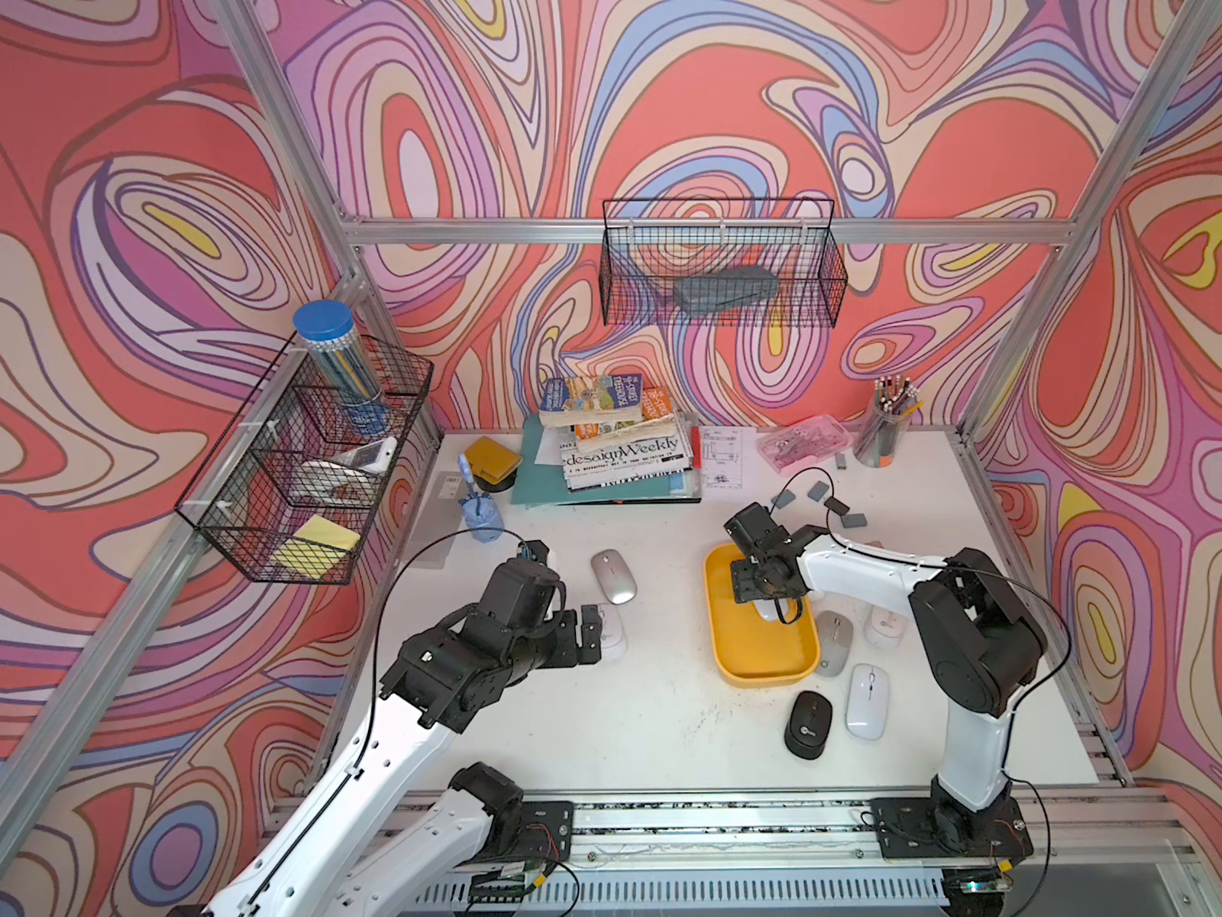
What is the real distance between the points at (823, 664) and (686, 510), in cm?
38.8
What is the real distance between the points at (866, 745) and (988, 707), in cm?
37.6
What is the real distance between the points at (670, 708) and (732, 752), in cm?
11.1
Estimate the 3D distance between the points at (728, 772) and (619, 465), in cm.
55.5
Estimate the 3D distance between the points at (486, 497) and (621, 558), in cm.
26.4
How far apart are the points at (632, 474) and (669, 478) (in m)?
0.076
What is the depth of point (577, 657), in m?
0.641
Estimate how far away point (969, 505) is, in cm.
110.6
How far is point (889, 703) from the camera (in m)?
0.849
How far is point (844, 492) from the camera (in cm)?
112.0
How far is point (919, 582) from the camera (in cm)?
54.2
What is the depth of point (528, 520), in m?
1.084
